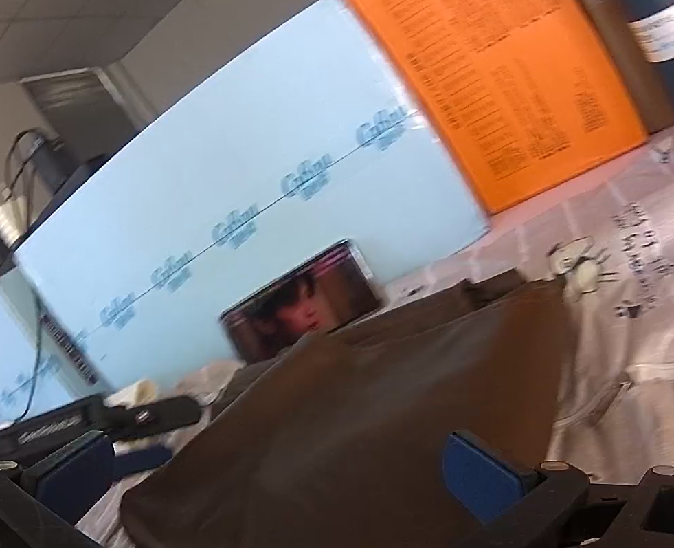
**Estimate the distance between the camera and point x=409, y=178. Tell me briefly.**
Looks like 48.1 centimeters.

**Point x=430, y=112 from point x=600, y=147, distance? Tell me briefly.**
approx 17.9 centimeters

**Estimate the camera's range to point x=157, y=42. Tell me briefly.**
Estimated at 399.4 centimeters.

